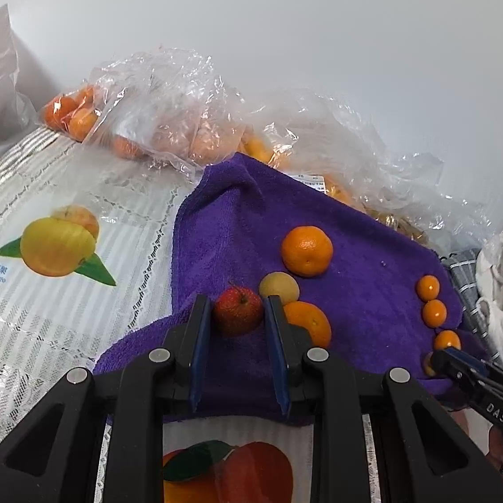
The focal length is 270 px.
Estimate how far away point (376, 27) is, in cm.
25.6
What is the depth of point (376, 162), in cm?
32.4
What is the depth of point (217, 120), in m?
0.267
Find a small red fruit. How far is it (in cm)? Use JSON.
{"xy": [237, 309], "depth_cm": 11.0}
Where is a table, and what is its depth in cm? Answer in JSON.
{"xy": [19, 303], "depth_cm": 11.6}
